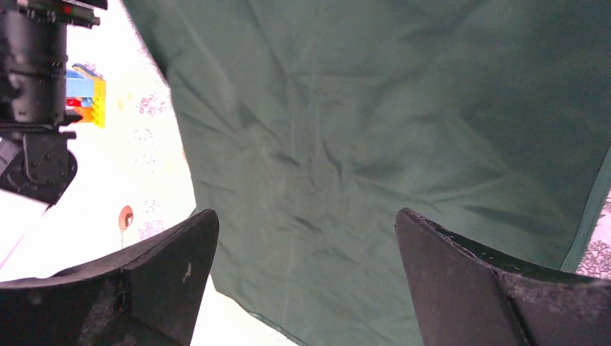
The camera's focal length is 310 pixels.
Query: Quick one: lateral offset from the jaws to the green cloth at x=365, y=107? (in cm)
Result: right 5.2cm
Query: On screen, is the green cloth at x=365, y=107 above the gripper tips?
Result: yes
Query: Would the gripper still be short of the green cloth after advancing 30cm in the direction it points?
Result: no
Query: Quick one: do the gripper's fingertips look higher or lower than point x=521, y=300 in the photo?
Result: higher
